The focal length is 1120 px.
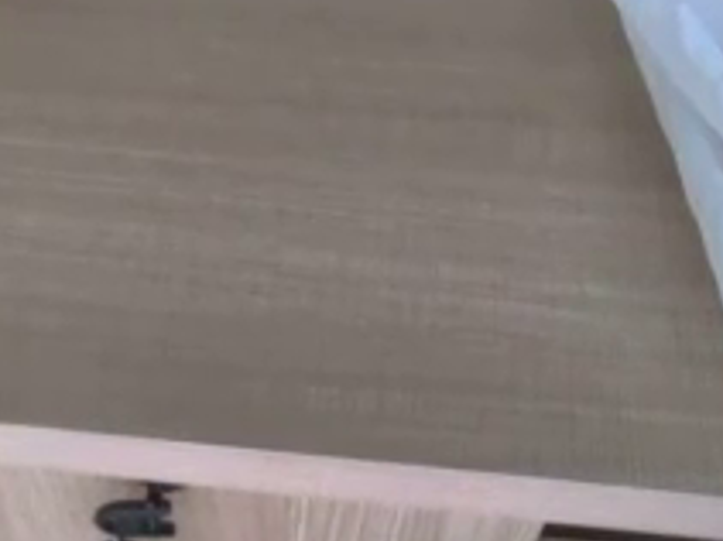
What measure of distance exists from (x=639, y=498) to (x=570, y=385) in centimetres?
4.1

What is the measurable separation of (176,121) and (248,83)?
34mm

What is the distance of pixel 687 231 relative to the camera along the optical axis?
40.5cm

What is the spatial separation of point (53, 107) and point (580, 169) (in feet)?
0.64

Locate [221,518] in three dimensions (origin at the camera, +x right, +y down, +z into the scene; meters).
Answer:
(-0.050, 0.089, 0.388)

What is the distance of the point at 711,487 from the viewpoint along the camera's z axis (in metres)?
0.34

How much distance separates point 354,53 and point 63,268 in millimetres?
151

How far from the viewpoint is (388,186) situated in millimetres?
403

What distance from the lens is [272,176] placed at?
0.40 m

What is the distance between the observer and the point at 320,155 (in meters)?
0.41

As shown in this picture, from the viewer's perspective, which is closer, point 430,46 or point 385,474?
point 385,474

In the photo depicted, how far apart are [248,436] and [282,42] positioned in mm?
181

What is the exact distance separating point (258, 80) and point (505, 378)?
15.6 centimetres

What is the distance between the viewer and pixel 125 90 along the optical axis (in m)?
0.42

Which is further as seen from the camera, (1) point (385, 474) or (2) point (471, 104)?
(2) point (471, 104)

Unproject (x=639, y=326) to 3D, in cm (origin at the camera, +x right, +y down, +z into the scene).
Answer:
(8.9, 2.0, 37.4)

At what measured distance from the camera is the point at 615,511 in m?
0.34

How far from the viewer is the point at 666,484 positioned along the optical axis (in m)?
0.34

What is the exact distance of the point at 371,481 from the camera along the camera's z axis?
1.101 feet

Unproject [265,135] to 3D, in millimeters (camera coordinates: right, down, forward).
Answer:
(-36, -48, 414)

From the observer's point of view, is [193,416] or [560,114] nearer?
[193,416]
